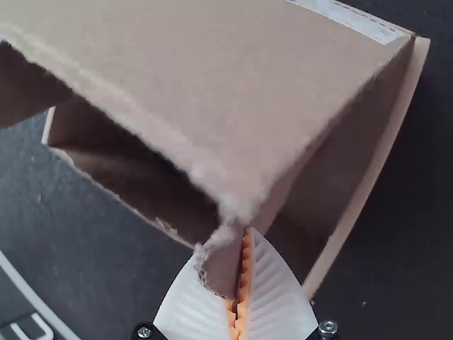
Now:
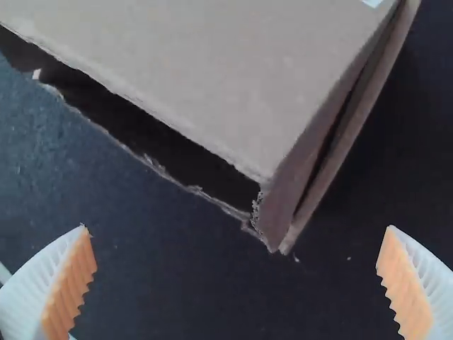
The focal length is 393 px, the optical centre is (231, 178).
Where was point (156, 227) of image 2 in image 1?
[175, 265]
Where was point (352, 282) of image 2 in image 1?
[366, 326]
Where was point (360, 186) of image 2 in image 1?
[379, 235]
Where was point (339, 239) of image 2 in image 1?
[355, 286]
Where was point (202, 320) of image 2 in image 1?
out of view
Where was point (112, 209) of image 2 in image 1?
[133, 244]
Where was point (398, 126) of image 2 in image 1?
[420, 174]
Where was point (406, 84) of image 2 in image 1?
[431, 129]
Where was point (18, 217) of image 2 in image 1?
[41, 243]
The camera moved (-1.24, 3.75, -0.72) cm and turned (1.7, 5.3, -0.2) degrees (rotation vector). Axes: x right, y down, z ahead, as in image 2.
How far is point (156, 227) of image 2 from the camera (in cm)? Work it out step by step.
Same point in image 1: (175, 265)
Lens distortion: small
Corrected for the turn = (175, 265) rotated by (-1.7, -5.3, 0.2) degrees = (136, 279)
Disparity in y = 279 - 227 = 52 px
Pixels from centre = 279 - 178 = 101 px
Depth = (focal length * move down - pixels from centre * move ahead) / disparity = (393 * 3.75 - 101 * (-0.72)) / 52 = (1473.75 - (-72.72)) / 52 = 1546.47 / 52 = 29.7 cm
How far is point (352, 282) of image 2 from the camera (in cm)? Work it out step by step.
Same point in image 1: (366, 326)
Lens distortion: too large to triangulate
Estimated depth ≈ 24.6 cm
